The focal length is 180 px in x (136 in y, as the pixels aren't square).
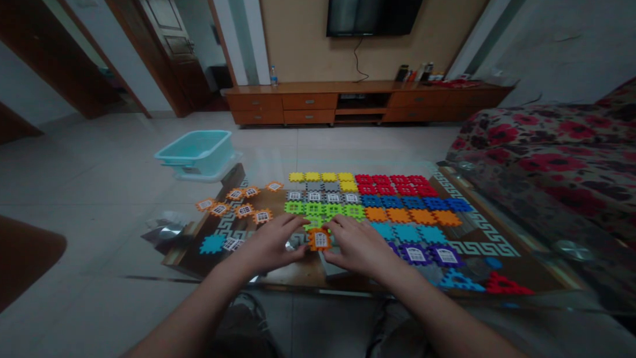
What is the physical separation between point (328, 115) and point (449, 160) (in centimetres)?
111.3

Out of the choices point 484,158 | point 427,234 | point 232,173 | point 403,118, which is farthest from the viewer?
point 403,118

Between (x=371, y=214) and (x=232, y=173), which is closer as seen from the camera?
(x=371, y=214)

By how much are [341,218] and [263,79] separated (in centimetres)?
204.9

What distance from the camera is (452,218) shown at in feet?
1.71

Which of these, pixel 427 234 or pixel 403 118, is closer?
pixel 427 234

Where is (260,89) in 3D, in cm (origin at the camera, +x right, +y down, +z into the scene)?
(-62.7, -128.6, 179.5)

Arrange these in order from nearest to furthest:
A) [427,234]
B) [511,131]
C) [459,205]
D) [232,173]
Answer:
[427,234] → [459,205] → [232,173] → [511,131]

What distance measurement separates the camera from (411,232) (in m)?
0.48

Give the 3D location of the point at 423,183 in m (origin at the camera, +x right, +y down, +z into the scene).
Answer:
(0.343, 0.015, 0.639)

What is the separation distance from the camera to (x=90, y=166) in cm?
137.4

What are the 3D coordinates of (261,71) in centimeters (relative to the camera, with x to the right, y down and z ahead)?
(-56.2, -141.2, 161.4)

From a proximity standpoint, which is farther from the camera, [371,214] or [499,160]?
[499,160]

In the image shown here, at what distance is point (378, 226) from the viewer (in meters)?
0.49

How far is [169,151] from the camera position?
1.790 ft

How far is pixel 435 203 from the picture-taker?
1.852ft

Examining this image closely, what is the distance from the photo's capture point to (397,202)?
1.829 feet

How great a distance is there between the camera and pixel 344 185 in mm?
602

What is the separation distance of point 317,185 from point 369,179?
0.18 metres

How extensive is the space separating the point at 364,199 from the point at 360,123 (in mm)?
1687

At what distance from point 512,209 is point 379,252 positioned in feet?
3.59

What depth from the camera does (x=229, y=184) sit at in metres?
0.73

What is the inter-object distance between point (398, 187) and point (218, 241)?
0.56 metres
